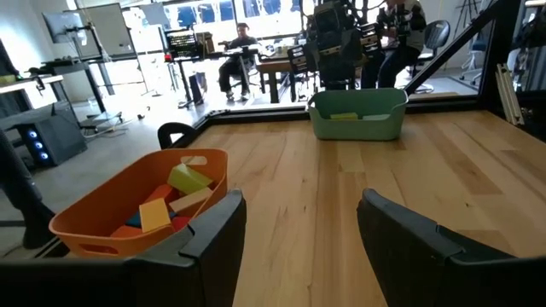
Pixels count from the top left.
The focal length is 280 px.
The lateral and vertical move bringing the gripper in line with the orange block at pixel (154, 218) is 14 cm left and 11 cm down.
In the gripper's forward direction, the gap from the tips to the orange block at pixel (154, 218) measures 16 cm.
The lateral shift required before the jaws line up with the green block at pixel (186, 180) is 14 cm left.
For the fingertips to be even with the green block at pixel (186, 180), the arm must advance 26 cm.
